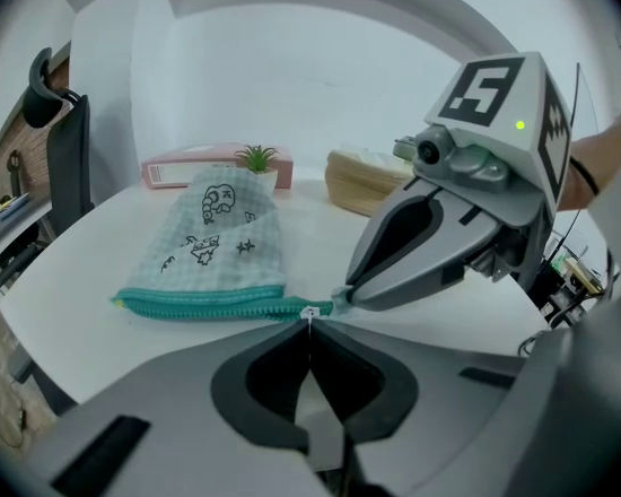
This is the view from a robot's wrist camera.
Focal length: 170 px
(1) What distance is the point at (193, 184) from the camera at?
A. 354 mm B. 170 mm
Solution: B
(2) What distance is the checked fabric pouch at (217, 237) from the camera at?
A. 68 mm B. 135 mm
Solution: B
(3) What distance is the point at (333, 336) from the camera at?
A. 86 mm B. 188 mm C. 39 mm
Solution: A
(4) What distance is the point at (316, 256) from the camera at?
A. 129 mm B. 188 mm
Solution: B
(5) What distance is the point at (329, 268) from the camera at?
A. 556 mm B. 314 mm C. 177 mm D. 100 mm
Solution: C
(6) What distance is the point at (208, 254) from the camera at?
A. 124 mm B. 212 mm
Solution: A
